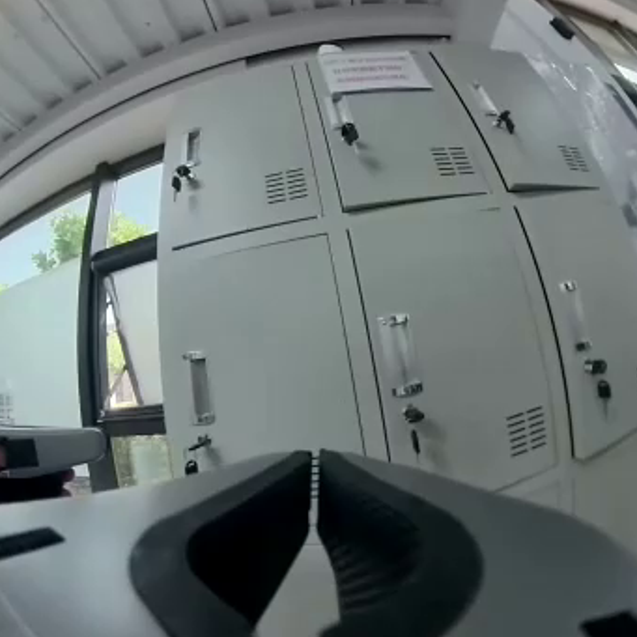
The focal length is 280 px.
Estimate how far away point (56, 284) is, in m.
1.32
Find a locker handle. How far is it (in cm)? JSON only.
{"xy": [393, 325], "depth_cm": 38.1}
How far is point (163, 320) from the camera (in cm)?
42.1
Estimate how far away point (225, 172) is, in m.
0.46
